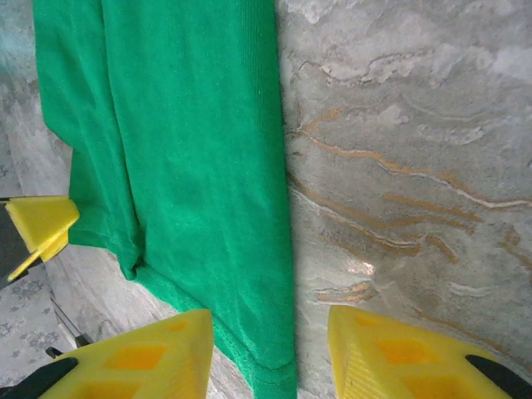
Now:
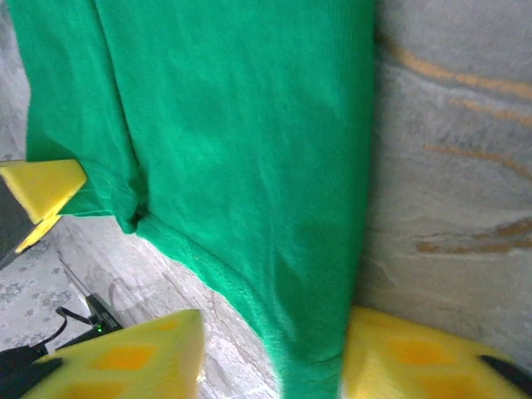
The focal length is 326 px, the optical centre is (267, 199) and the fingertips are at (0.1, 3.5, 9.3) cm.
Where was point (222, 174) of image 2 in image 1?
[200, 238]
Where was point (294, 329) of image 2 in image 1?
[256, 349]
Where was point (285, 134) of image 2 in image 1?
[237, 219]
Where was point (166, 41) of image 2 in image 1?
[164, 144]
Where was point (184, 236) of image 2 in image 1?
[172, 282]
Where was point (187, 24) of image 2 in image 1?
[178, 138]
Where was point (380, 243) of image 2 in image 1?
[298, 294]
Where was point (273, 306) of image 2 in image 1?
[240, 335]
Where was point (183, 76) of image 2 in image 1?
[175, 168]
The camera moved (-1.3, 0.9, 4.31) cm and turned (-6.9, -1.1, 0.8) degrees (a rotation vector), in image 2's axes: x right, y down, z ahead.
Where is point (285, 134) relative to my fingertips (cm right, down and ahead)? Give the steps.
Same point in image 1: (237, 219)
Lens distortion: small
Corrected for the turn = (237, 219) rotated by (6.9, 1.1, -0.8) degrees = (243, 180)
Disparity in y = 180 − 134 = 46 px
Pixels from centre = 180 − 199 = -19 px
Depth = (focal length × move down − pixels from centre × move ahead) ÷ disparity = (326 × 0.9 − (-19) × 4.31) ÷ 46 = (293.4 − (-81.89)) ÷ 46 = 375.29 ÷ 46 = 8.2 cm
Right of the camera = (x − centre x) × depth ÷ focal length = (285 − 267) × 8.2 ÷ 326 = 0.5 cm
Down from the camera = (y − centre y) × depth ÷ focal length = (134 − 199) × 8.2 ÷ 326 = -1.6 cm
From the fingertips = (right, down, depth) − fingertips = (0.5, -1.6, 8.2) − (0.1, 3.5, 9.3) = (0.4, -5.1, -1.1) cm
Between the fingers? no
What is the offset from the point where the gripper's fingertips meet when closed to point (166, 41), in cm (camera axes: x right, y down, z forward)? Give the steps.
Same point in image 1: (164, 144)
Lens distortion: small
Corrected for the turn = (164, 144) rotated by (6.9, 1.1, -0.8) degrees = (167, 104)
Disparity in y = 104 − 41 = 63 px
Pixels from centre = 104 − 199 = -95 px
Depth = (focal length × move down − pixels from centre × move ahead) ÷ disparity = (326 × 0.9 − (-95) × 4.31) ÷ 63 = (293.4 − (-409.45)) ÷ 63 = 702.85 ÷ 63 = 11.2 cm
Right of the camera = (x − centre x) × depth ÷ focal length = (166 − 267) × 11.2 ÷ 326 = -3.5 cm
Down from the camera = (y − centre y) × depth ÷ focal length = (41 − 199) × 11.2 ÷ 326 = -5.4 cm
From the fingertips = (right, down, depth) − fingertips = (-3.5, -5.4, 11.2) − (0.1, 3.5, 9.3) = (-3.6, -8.9, 1.9) cm
Between the fingers? no
